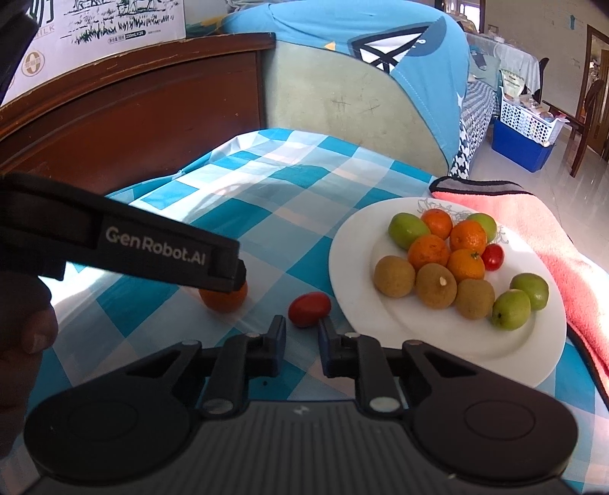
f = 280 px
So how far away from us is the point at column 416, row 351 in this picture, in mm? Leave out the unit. 81
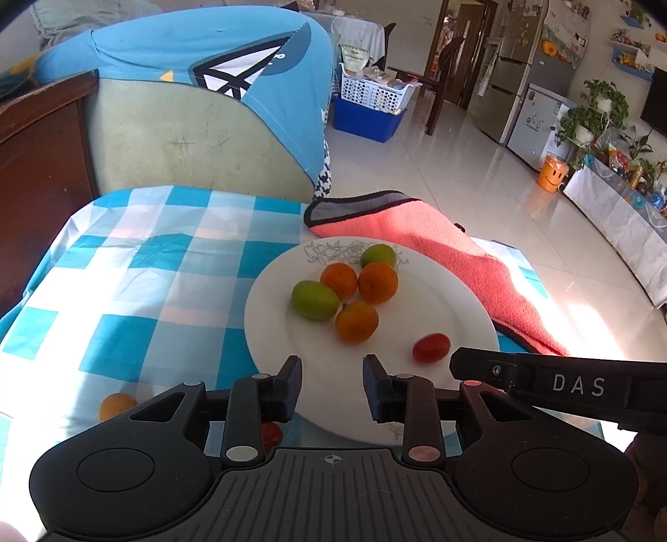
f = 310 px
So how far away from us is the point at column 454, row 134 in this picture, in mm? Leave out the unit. 2243
